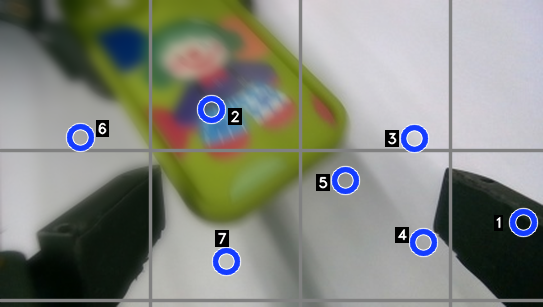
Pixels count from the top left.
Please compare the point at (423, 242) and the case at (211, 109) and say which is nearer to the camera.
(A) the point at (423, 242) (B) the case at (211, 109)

(B)

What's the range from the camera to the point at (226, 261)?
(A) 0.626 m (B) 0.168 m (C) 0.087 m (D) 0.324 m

(B)

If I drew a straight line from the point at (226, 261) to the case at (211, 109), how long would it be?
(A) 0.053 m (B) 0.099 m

(B)

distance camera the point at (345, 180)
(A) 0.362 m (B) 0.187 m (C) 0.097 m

(B)

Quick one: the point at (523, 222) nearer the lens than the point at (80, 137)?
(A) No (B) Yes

(B)

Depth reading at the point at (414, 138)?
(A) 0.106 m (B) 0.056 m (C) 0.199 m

(C)

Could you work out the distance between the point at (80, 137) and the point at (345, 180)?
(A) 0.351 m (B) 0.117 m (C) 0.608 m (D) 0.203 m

(D)

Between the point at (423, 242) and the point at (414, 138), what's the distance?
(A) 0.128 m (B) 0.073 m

(B)

